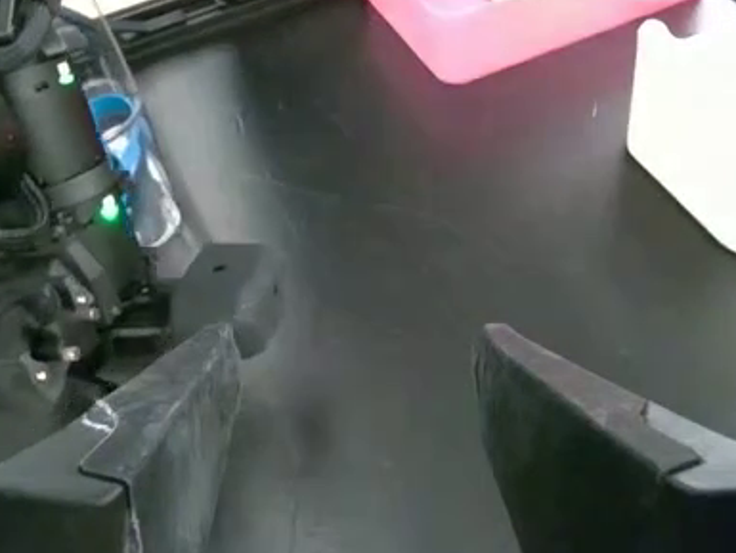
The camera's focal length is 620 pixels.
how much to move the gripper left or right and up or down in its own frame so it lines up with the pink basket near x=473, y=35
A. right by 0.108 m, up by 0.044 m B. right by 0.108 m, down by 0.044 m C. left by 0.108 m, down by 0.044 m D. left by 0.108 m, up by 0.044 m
A
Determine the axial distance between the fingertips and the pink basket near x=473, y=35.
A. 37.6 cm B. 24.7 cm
A
